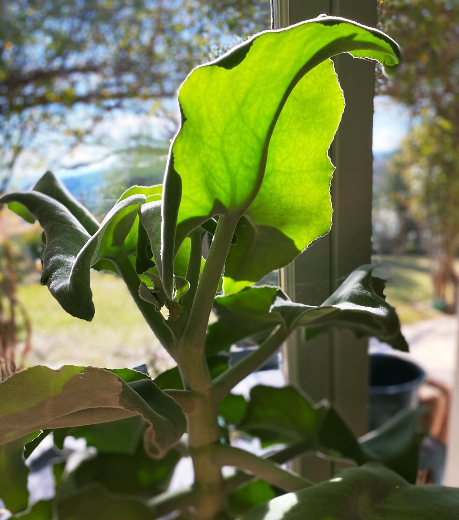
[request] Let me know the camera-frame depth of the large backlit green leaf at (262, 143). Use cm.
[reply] The depth is 47.5 cm.
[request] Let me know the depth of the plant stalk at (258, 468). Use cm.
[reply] The depth is 55.9 cm.
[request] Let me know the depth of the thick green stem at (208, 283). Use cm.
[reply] The depth is 50.5 cm.
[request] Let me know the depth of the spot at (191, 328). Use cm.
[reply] The depth is 51.5 cm.
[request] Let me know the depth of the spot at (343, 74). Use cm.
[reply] The depth is 58.9 cm.
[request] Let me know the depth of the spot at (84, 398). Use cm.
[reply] The depth is 46.0 cm.
